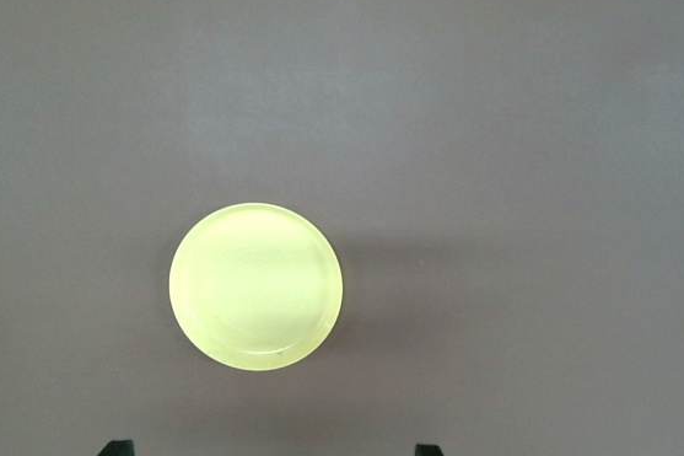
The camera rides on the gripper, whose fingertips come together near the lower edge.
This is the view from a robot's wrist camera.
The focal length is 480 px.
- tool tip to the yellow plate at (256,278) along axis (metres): 0.365
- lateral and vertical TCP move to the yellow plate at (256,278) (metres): 0.045 to the left / 0.021 up
